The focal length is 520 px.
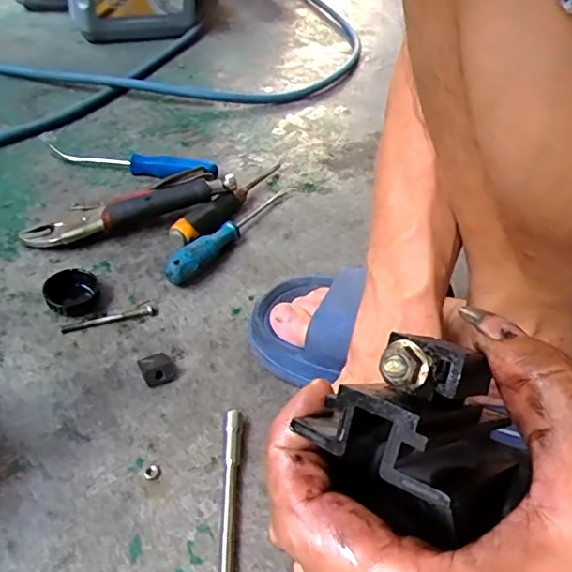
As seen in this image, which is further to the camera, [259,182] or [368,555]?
[259,182]

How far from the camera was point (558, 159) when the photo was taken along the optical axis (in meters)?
0.20

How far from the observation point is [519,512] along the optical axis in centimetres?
13.3

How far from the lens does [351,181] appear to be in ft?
2.15

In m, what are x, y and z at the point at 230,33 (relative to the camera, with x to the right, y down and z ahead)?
(-0.108, -0.489, 1.007)

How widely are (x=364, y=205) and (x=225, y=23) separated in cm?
62.8

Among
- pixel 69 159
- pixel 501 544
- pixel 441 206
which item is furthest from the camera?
pixel 69 159

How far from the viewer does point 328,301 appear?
0.42 meters

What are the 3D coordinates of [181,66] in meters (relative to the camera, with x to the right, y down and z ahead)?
(-0.172, -0.362, 0.857)

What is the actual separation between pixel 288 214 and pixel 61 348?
0.932ft

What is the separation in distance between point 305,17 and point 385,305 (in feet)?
3.23

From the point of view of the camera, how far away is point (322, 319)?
40.4 centimetres

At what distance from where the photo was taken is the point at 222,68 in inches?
33.75

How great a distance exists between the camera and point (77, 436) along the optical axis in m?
0.38

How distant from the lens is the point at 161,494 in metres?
0.35

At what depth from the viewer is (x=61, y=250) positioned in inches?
19.75

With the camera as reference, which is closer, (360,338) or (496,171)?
(496,171)

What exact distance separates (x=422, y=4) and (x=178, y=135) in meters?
0.53

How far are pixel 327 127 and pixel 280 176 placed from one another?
172 mm

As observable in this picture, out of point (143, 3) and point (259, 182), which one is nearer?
point (259, 182)

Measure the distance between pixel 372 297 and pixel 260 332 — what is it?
13.5 centimetres

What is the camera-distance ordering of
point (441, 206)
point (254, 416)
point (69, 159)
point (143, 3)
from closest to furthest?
point (441, 206), point (254, 416), point (69, 159), point (143, 3)

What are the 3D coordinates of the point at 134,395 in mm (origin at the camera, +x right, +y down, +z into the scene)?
(-118, 85, 405)
